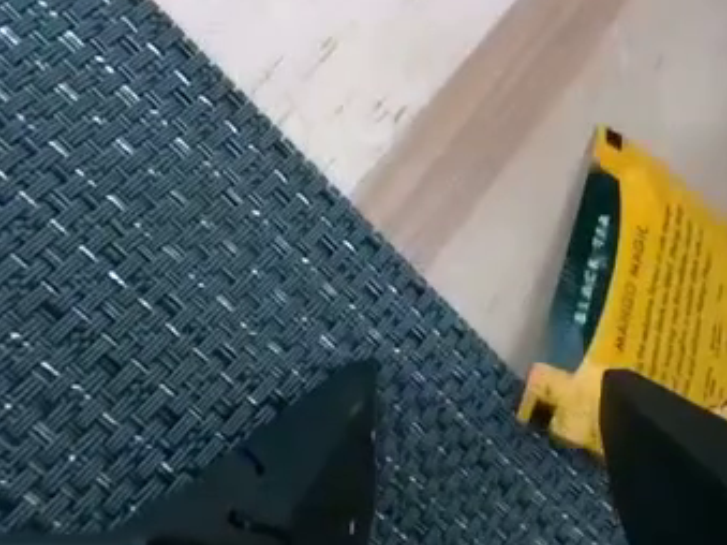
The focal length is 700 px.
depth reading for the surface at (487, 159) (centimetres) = 13
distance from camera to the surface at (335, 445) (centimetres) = 8
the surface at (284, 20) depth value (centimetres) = 12
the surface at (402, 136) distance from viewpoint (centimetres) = 12
